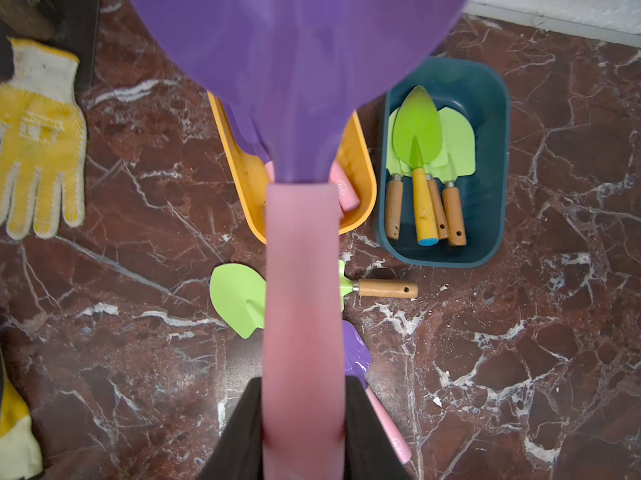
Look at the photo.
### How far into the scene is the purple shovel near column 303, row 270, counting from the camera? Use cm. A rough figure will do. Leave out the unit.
7

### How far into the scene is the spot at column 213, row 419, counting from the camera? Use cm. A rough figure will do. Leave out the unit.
37

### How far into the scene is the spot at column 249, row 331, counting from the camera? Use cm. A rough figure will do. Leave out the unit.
37

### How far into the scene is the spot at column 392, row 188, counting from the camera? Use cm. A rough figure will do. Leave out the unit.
38

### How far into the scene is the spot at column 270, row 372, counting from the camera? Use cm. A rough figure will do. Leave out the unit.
7

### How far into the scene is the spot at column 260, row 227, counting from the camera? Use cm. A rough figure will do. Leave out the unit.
33

